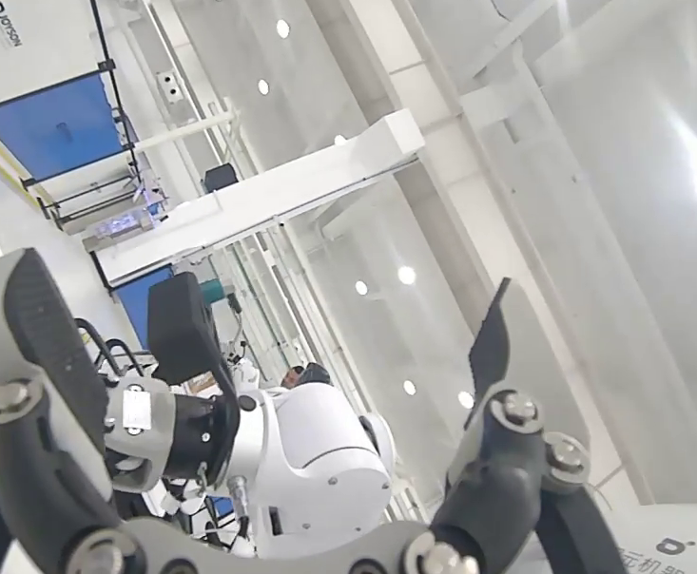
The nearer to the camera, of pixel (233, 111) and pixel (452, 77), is pixel (452, 77).
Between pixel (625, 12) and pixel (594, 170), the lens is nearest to pixel (625, 12).
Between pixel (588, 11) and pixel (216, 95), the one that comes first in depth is pixel (588, 11).
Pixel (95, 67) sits 2.82 m from the camera.
